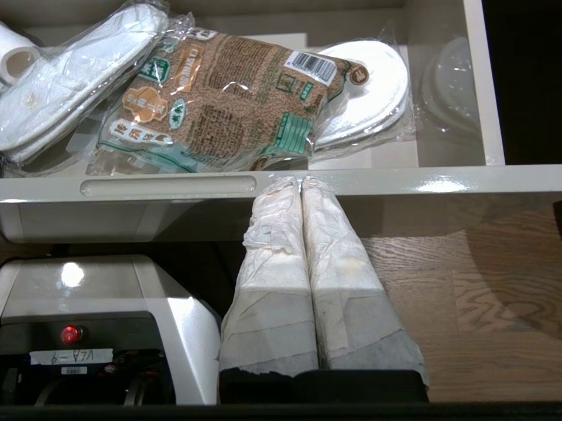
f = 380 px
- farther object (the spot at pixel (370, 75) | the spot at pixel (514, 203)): spot at pixel (370, 75)
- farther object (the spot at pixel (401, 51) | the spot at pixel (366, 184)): spot at pixel (401, 51)
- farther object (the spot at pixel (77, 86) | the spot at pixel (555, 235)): spot at pixel (555, 235)
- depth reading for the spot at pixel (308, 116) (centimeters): 38.8
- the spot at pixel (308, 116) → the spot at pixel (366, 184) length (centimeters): 16.2
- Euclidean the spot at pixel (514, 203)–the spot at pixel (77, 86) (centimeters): 45.3
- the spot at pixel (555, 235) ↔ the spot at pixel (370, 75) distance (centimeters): 67.8
